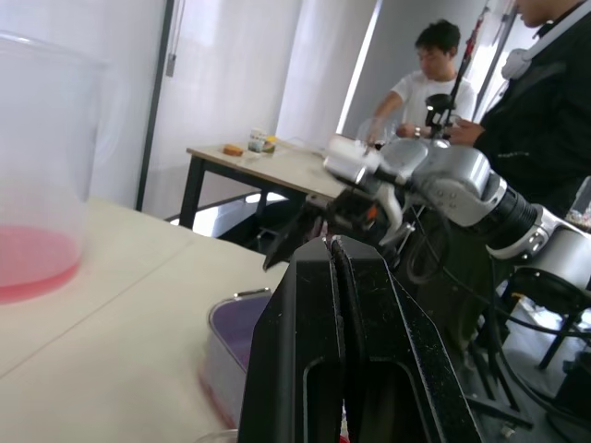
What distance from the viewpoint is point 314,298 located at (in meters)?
0.066

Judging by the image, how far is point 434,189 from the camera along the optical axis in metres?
0.329

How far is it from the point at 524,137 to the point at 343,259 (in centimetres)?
101.9

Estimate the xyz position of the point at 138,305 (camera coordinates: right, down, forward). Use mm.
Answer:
(-187, 94, 429)

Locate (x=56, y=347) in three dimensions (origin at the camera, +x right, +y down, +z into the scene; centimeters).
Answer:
(-22.5, 11.4, 33.9)

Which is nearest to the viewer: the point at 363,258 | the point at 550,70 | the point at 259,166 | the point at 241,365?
the point at 363,258

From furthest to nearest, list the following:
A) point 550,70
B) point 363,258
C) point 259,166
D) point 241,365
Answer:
point 259,166, point 550,70, point 241,365, point 363,258

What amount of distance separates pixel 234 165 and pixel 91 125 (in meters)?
0.805

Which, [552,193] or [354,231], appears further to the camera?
[552,193]

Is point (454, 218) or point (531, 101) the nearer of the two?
point (454, 218)

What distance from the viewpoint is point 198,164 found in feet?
3.910

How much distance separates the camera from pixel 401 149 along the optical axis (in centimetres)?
34.5

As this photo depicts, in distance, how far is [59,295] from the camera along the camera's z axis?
40.9 cm

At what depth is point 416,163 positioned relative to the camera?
0.335 m

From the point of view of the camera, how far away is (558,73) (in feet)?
2.822

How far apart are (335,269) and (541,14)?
1192 mm

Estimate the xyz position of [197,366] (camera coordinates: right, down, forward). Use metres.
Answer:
(-0.097, 0.139, 0.356)

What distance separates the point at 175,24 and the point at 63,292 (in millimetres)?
974

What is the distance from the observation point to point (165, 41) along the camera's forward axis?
1.085m

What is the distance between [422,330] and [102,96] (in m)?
0.432

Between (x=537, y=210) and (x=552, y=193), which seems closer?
(x=537, y=210)

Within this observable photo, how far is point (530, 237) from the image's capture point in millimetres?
326

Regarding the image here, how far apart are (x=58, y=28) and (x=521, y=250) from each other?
38.76 inches
